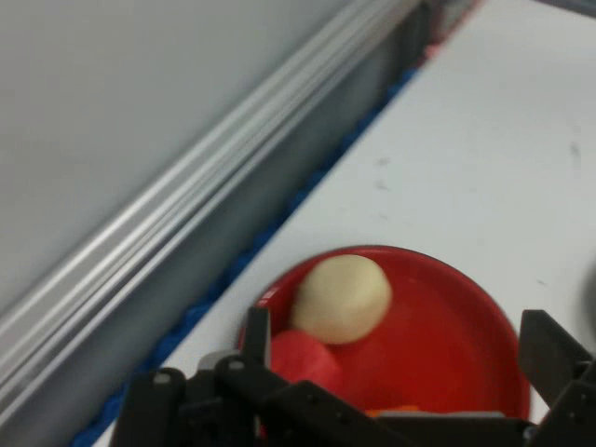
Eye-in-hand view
> In this picture, how far from the camera is the red plate @ (x=447, y=326), in centimetres? Tell me briefly.
The red plate @ (x=447, y=326) is at a depth of 51.7 centimeters.
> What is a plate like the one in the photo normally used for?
It is normally used for holding or serving food.
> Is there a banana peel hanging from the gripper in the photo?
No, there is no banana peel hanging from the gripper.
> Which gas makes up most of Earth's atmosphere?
Nitrogen
> Judging from the image, how far is pixel (x=411, y=277) from pixel (x=360, y=258), in centimetres? Tell me briefly.
The straight-line distance between pixel (x=411, y=277) and pixel (x=360, y=258) is 6.2 centimeters.
> How far is it from pixel (x=260, y=212) over to the red plate @ (x=447, y=326), in centimetres? Answer in a sentence.
The straight-line distance between pixel (x=260, y=212) and the red plate @ (x=447, y=326) is 29.3 centimeters.
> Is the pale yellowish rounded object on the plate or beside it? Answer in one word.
On
